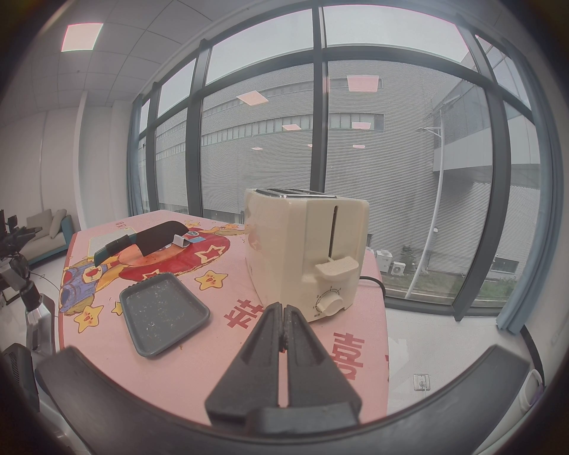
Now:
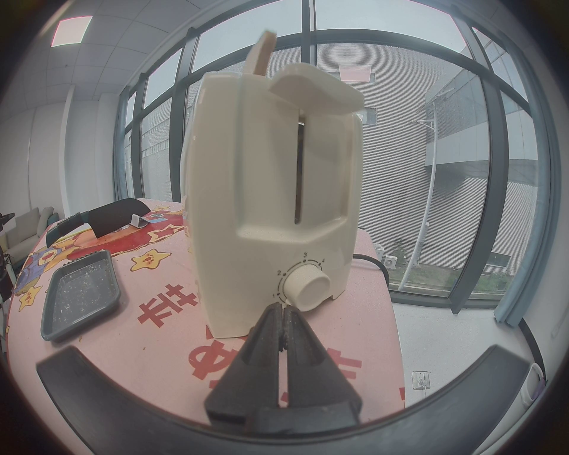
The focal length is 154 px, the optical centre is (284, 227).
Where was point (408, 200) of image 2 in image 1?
[416, 208]
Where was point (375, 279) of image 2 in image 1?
[375, 295]
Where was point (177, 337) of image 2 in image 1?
hidden
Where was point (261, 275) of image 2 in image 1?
[316, 296]
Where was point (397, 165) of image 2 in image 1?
[405, 175]
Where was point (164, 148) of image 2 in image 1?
[178, 151]
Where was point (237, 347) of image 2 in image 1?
hidden
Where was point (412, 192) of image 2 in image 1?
[420, 201]
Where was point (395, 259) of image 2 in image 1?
[403, 265]
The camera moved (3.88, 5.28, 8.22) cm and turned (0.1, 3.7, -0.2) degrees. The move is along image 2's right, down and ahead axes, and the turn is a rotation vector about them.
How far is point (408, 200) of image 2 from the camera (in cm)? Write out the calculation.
Same point in image 1: (416, 208)
Lens distortion: too large to triangulate
Depth ≈ 84.0 cm
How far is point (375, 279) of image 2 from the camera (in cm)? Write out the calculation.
Same point in image 1: (375, 295)
Lens distortion: too large to triangulate
Depth ≈ 16.5 cm
